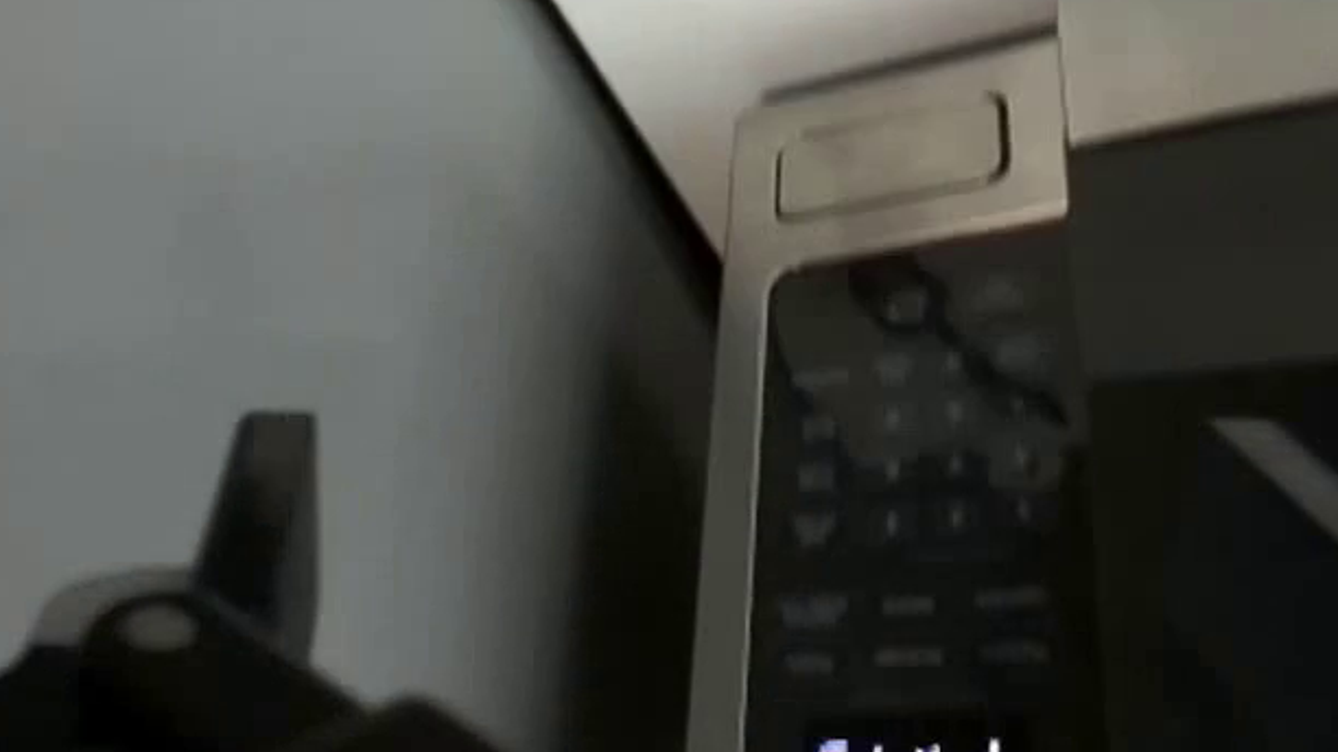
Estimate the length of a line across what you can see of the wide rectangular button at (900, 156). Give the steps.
Physical size ~ 6.5 cm
Edge pixels: (776, 184), (1005, 134)
Size in the image = sqrt((1005 - 776)**2 + (184 - 134)**2) = 234 px
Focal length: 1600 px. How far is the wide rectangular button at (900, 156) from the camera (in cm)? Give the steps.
Depth = focal length * physical size / size in the image = 1600 * 6.5 / 234 = 44.4 cm
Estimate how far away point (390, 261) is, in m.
0.467
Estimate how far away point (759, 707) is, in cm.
39.0
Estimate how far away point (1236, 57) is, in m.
0.401
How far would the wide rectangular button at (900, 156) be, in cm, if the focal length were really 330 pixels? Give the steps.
Depth = focal length * physical size / size in the image = 330 * 6.5 / 234 = 9.2 cm
